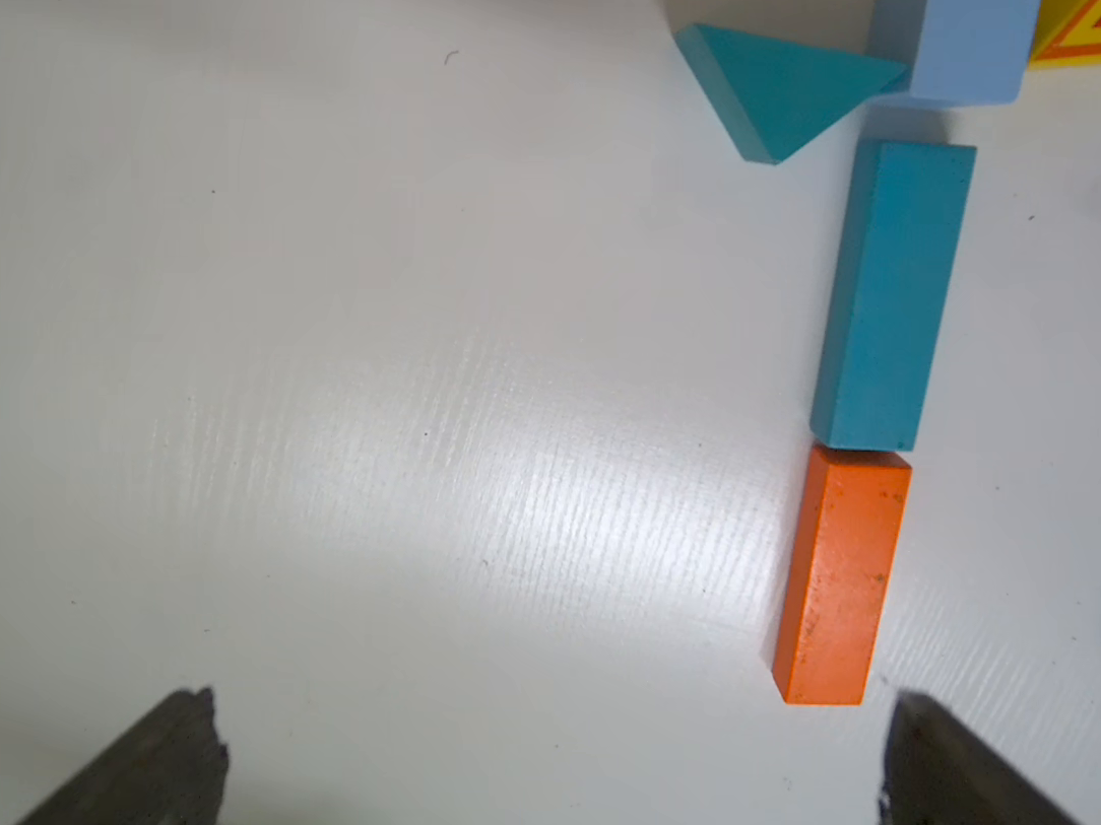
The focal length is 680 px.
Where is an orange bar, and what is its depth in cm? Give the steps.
Pixel: (854, 483)
Edge pixels: (817, 704), (862, 452)
Size in the image = √((862 - 817)² + (704 - 452)²) = 256 px
Real size ≈ 9.1 cm
Depth = focal length · real size / size in the image = 680 · 9.1 / 256 = 24.2 cm
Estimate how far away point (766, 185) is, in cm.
21.2
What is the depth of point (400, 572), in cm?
24.2
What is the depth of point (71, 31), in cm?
19.4
